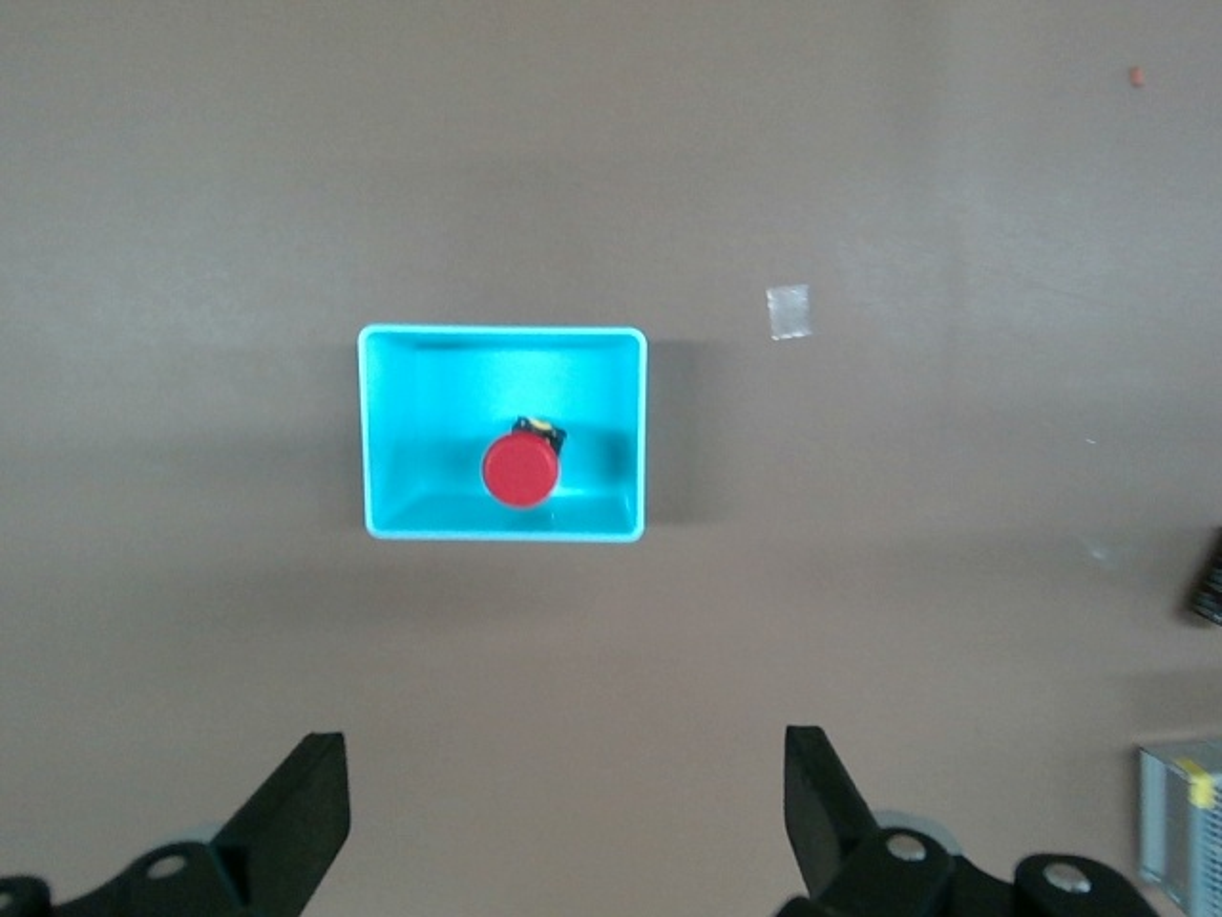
please estimate depth for the red cap at (x=520, y=463)
In m, please. Digits only.
0.381
Test: the red cap at (x=520, y=463) width greater than 0.023 m? (Y/N)
Y
